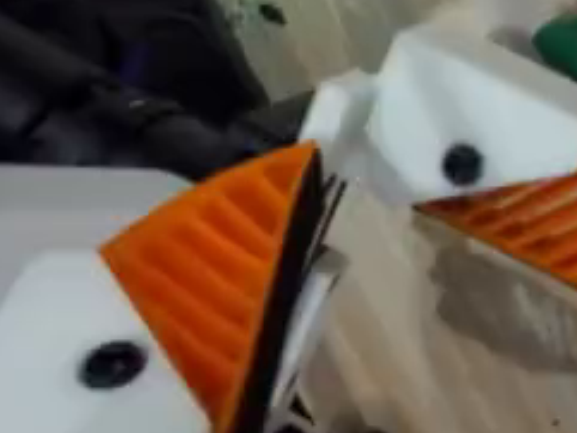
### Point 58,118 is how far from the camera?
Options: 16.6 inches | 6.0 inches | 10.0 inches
10.0 inches

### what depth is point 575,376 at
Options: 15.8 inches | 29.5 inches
15.8 inches

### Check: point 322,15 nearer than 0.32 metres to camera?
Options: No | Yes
No

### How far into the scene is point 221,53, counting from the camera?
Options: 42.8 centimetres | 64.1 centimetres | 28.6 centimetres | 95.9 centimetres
42.8 centimetres

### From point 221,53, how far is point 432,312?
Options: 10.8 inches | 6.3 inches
6.3 inches

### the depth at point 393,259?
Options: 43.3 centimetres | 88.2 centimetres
43.3 centimetres

